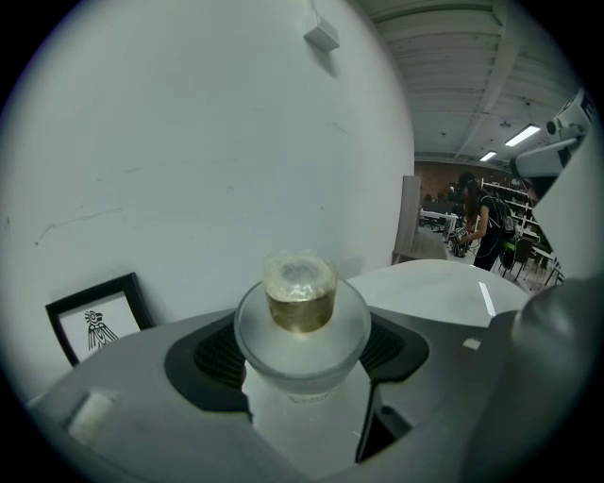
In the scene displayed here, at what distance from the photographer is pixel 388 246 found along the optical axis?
35.27 inches

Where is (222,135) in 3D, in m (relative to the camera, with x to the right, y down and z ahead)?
(-0.099, -0.131, 0.140)

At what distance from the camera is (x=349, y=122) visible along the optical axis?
0.308 m

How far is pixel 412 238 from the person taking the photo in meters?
0.967

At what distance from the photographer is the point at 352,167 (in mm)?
355

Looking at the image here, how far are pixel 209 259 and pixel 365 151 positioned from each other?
1.672ft

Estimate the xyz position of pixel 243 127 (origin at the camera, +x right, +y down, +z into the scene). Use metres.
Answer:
(-0.078, -0.152, 0.155)

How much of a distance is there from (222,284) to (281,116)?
10.84 inches

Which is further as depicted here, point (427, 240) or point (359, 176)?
point (427, 240)

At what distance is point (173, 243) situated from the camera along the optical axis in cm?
13.2

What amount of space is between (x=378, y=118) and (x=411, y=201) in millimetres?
727

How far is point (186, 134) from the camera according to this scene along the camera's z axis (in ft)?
0.367

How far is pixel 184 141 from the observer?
0.373 ft

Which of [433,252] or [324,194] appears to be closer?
[324,194]

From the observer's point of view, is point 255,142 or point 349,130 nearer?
point 255,142

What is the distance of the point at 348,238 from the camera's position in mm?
418

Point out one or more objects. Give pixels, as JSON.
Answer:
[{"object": "bottle", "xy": [303, 324]}]

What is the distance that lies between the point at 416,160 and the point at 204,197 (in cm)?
757.0
